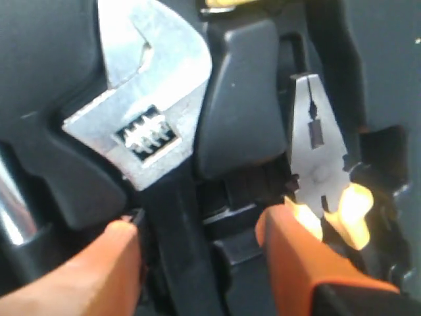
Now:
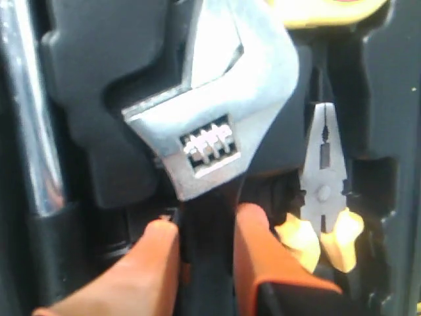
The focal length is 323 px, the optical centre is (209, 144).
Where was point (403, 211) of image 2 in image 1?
[418, 183]
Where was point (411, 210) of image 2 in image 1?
out of view
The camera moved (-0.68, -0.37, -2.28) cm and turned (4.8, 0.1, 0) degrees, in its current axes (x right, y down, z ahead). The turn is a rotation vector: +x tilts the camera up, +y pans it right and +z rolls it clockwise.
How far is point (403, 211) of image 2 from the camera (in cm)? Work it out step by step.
Same point in image 1: (418, 183)
Lens distortion: small
Corrected for the turn = (418, 183) rotated by (-4.8, -0.1, 0) degrees = (420, 211)
Parallax in x = 420 - 403 = 17 px
Pixels from centre = 420 - 209 = 211 px
Depth = (focal length * move right - pixels from centre * move ahead) / parallax = (323 * (-0.68) - 211 * (-2.28)) / 17 = (-219.64 - (-481.08)) / 17 = 261.44 / 17 = 15.4 cm
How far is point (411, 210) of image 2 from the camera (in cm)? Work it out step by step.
Same point in image 1: out of view, so can't triangulate
Depth by eye ~ 15.5 cm
